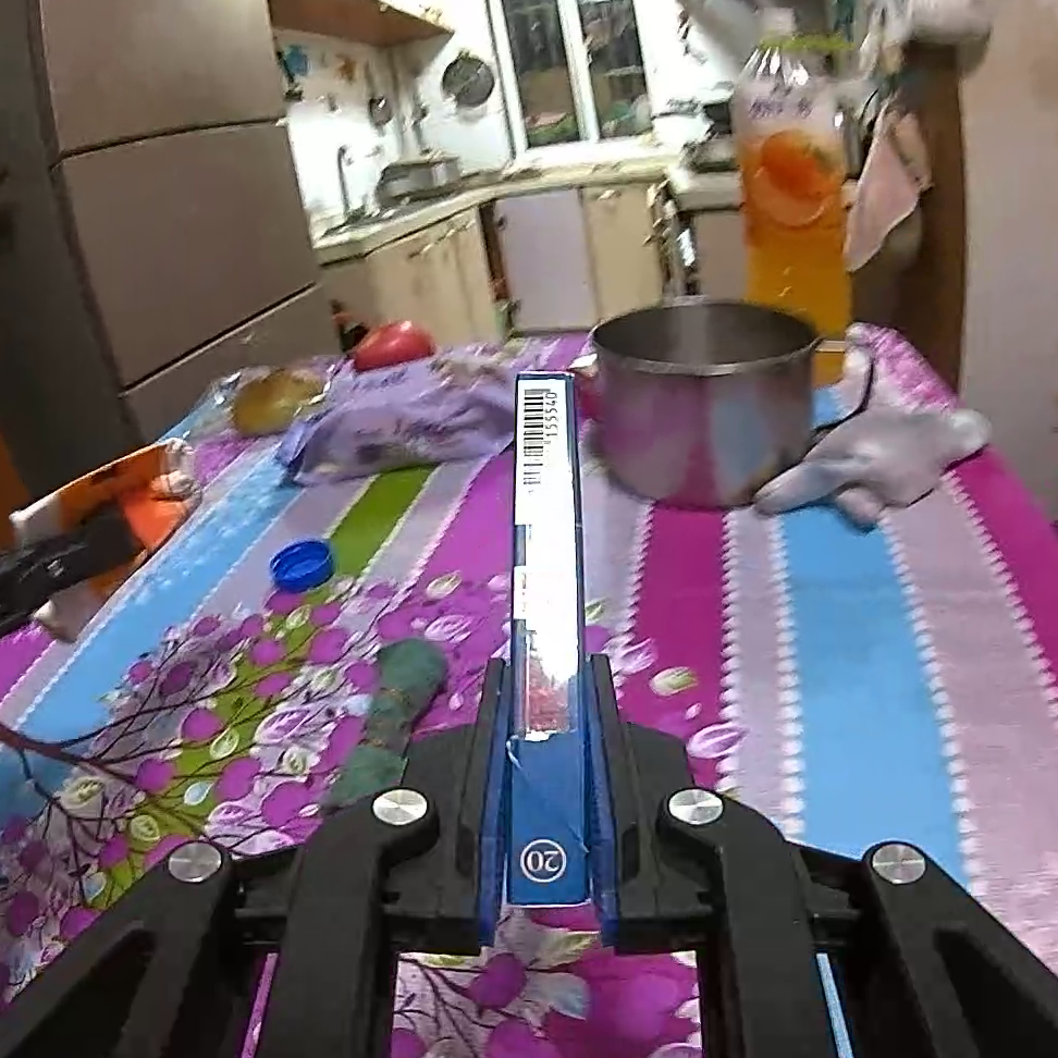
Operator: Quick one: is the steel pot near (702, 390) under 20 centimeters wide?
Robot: Yep.
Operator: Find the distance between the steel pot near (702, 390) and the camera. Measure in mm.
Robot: 340 millimeters.
